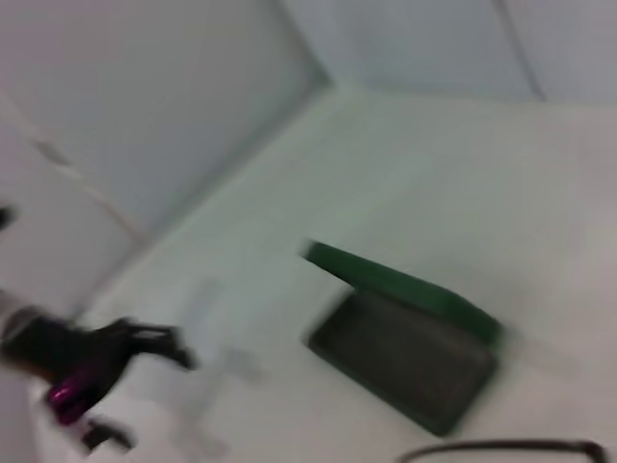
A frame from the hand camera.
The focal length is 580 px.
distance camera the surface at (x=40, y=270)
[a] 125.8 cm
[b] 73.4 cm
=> b
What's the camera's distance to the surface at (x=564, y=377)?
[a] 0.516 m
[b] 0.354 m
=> b
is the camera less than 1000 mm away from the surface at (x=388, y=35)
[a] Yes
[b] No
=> a
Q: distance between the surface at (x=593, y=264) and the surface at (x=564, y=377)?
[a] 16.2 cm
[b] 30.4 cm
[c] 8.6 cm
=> c
